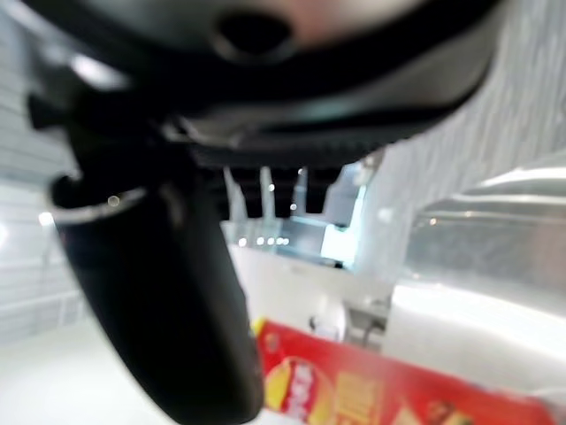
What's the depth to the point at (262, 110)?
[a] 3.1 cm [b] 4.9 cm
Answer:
[b]
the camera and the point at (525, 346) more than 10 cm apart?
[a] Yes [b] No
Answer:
[a]
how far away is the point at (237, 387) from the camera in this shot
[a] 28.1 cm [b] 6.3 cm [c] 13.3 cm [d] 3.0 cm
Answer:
[b]
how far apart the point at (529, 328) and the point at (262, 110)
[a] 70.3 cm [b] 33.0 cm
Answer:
[b]
